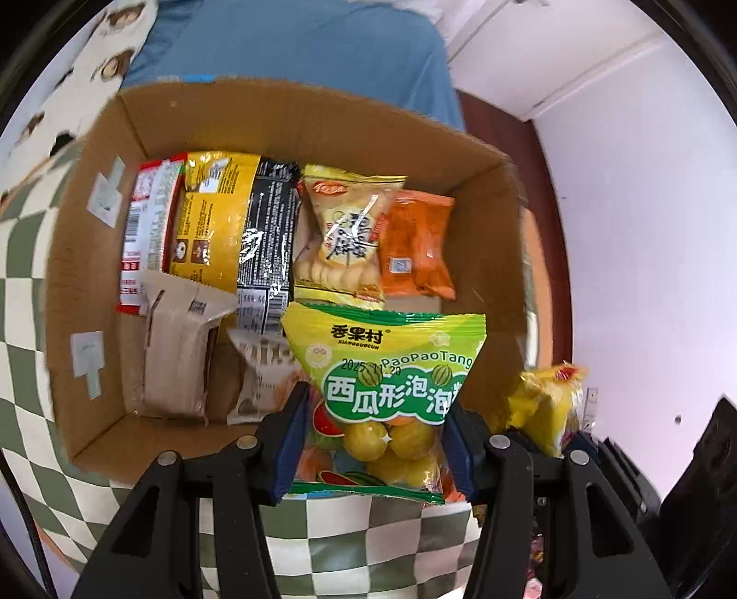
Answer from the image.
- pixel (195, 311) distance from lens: 6.5 in
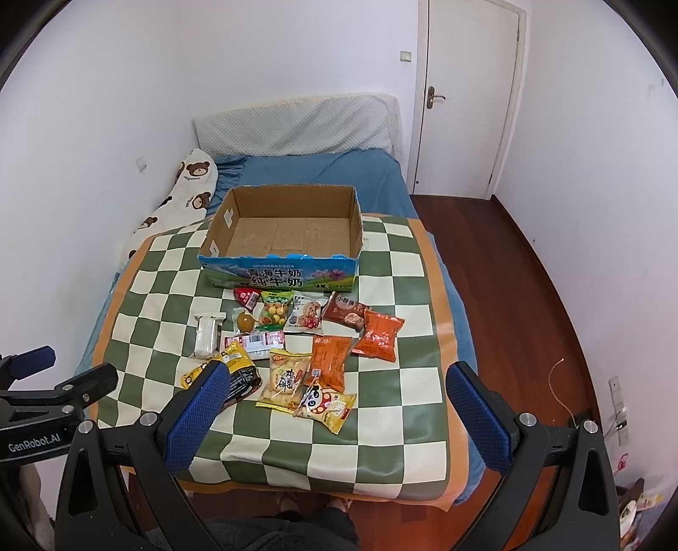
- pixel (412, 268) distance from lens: 24.5 in
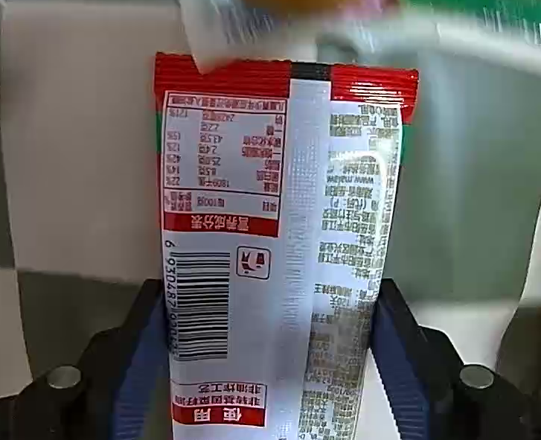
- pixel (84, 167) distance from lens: 4.5 in
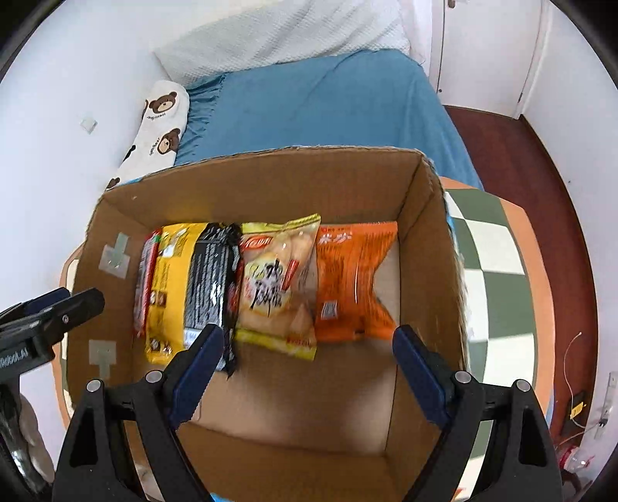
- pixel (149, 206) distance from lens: 8.7 in
